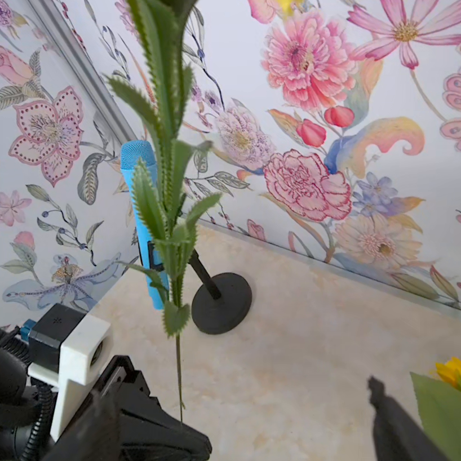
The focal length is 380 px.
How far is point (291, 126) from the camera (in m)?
0.501
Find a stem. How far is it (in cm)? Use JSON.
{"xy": [441, 114], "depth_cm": 36.0}
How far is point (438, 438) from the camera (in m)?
0.358
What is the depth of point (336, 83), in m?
0.413
